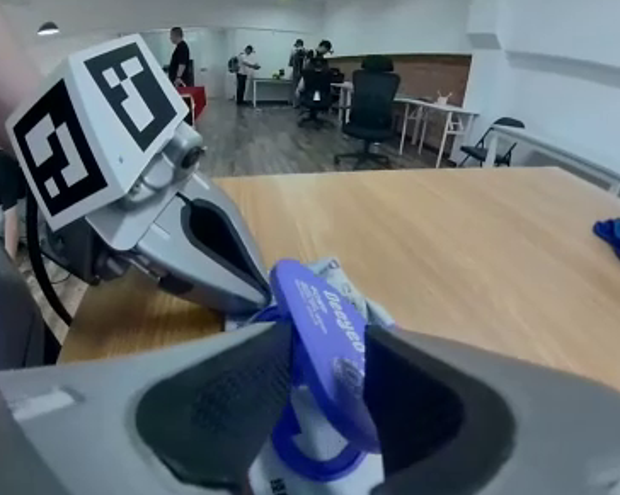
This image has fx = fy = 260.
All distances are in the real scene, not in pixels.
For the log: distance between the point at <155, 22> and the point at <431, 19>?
That's roughly 552.1 centimetres.
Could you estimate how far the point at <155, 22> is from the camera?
It's about 375.9 centimetres away.
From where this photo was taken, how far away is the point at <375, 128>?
Roughly 228.8 centimetres.
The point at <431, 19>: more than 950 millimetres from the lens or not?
yes
